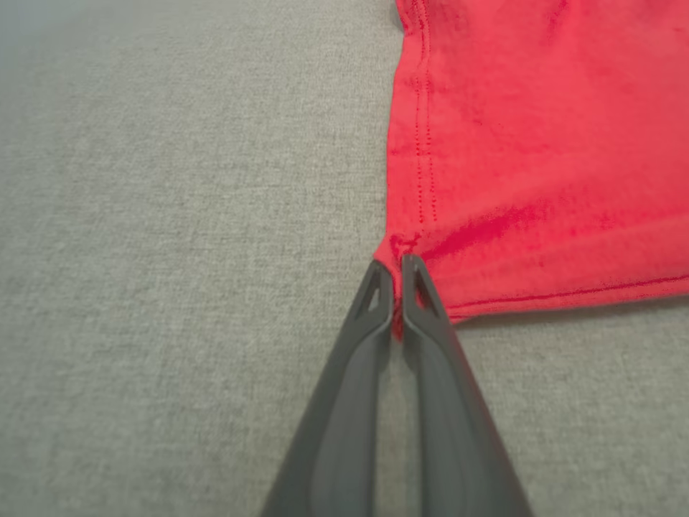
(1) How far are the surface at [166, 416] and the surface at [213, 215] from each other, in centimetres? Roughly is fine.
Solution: 7 centimetres
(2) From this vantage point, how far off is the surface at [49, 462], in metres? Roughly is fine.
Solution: 0.10 metres
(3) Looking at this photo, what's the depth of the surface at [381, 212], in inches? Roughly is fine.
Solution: 5 inches
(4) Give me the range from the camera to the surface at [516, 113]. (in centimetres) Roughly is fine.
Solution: 14 centimetres
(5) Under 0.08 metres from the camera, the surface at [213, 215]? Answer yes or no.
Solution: no
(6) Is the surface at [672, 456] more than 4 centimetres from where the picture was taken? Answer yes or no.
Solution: yes
